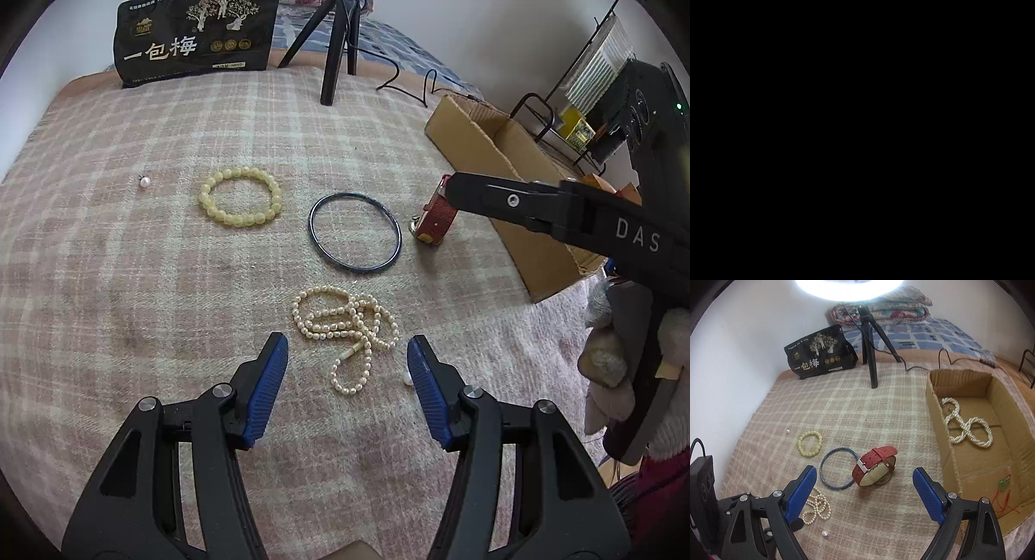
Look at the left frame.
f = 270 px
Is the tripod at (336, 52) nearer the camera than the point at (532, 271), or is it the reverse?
the point at (532, 271)
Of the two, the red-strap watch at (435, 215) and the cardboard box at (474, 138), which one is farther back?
the cardboard box
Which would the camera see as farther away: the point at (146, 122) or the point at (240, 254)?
the point at (146, 122)
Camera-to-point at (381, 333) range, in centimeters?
~16.4 centimetres
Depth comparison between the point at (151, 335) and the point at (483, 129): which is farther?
the point at (483, 129)
